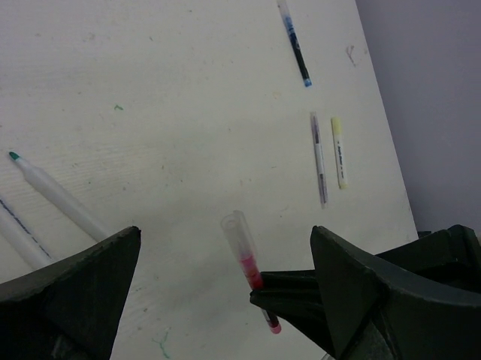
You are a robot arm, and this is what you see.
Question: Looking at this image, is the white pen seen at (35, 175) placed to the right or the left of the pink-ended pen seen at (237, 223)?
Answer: Left

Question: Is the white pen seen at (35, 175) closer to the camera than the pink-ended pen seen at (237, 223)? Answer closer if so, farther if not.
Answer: Closer

